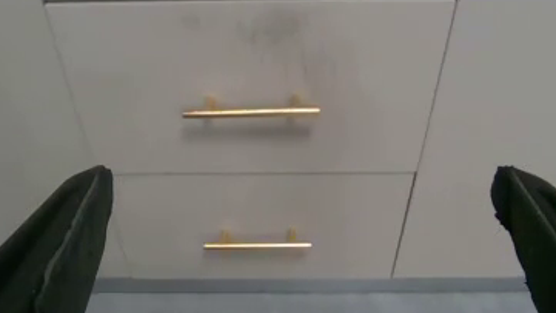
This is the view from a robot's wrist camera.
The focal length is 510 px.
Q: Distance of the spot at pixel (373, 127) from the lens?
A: Around 23.8 in.
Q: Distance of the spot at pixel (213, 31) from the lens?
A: Around 20.5 in.
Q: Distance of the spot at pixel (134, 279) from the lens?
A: Around 31.9 in.
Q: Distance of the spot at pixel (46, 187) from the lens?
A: Around 25.9 in.
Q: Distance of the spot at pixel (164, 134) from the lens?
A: Around 23.9 in.
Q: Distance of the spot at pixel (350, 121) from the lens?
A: Around 23.6 in.
